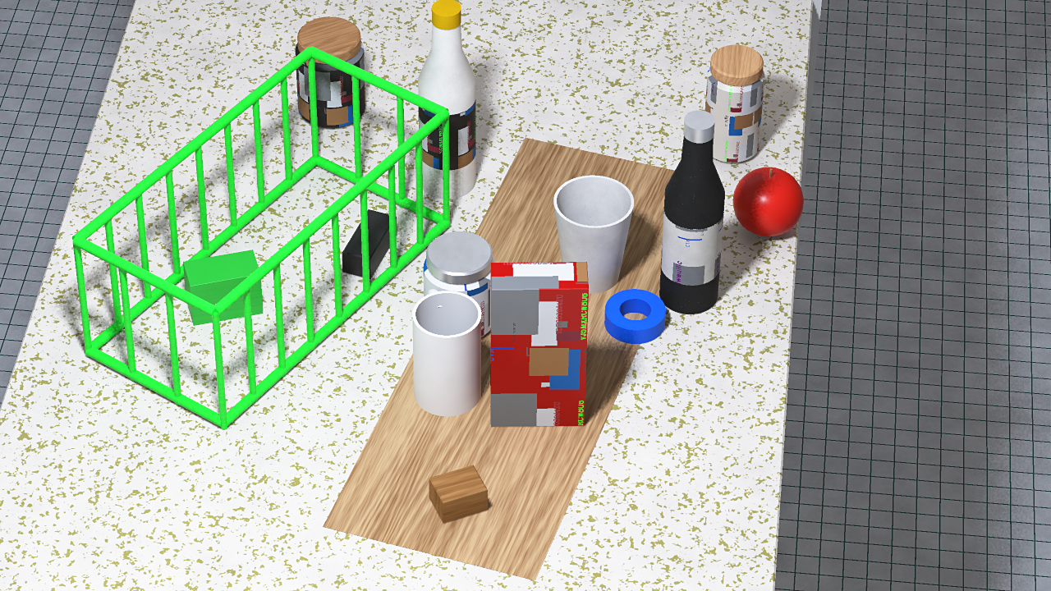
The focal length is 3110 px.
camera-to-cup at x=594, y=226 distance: 3.11 meters
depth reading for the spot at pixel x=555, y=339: 2.97 meters
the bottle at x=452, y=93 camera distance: 3.20 meters
